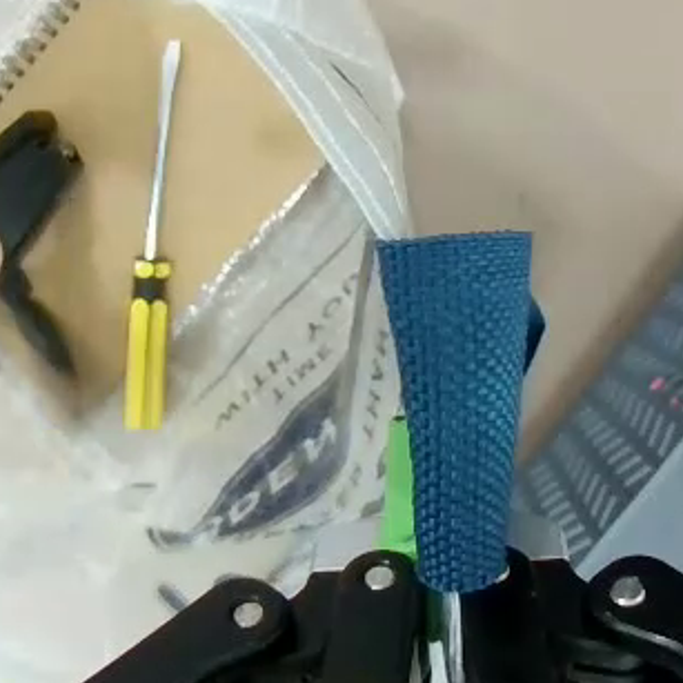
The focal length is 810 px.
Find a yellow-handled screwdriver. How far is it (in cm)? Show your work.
Location: (150, 314)
Edges: (143, 429), (162, 51)
Span in pixels = sqrt((162 - 143)^2 + (429 - 51)^2) = 378 px
Physical span: about 17.6 cm
Distance from the camera = focal length * physical span / span in pixels = 810 * 17.6 / 378 = 37.7 cm
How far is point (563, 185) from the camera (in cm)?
37.1
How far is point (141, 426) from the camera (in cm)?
35.4
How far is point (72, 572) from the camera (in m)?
0.394
